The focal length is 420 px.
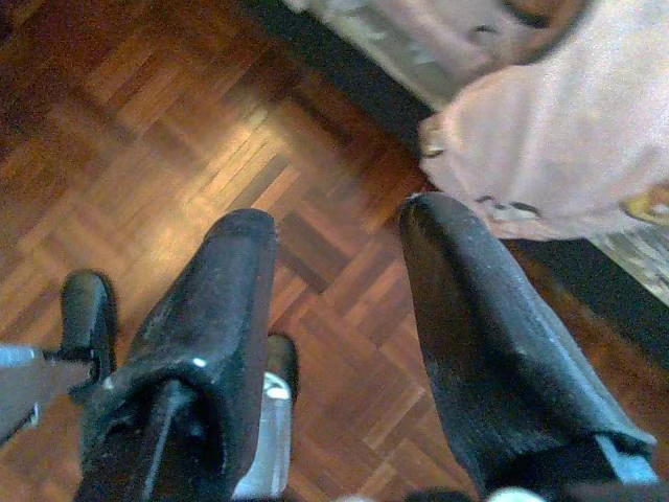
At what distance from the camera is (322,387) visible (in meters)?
0.654

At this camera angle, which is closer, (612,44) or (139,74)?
(612,44)

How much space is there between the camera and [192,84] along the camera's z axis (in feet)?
2.169

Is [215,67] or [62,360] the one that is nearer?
[62,360]

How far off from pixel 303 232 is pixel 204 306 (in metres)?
0.613

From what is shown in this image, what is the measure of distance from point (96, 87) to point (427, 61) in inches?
20.15

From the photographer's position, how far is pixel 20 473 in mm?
623

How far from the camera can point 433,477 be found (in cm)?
66.4

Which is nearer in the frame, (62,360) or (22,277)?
(62,360)

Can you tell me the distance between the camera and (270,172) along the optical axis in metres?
0.670

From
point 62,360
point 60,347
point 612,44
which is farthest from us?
point 60,347

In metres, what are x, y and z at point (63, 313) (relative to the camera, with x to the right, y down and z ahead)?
(-0.392, 0.099, 0.613)

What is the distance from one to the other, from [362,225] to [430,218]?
23.48 inches

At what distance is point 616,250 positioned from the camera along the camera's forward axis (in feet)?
1.668

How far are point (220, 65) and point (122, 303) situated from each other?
40.4cm

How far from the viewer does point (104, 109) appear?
65.0cm

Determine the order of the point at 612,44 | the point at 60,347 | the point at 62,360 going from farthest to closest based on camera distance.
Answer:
the point at 60,347
the point at 62,360
the point at 612,44

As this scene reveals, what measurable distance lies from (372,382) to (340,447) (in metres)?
0.112

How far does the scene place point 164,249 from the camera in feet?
2.144

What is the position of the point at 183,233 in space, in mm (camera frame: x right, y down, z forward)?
(-230, -19, 656)

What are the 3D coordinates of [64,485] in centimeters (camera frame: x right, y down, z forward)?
(-39.7, 35.8, 62.6)

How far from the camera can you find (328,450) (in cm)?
65.0

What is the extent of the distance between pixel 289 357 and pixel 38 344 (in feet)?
1.255
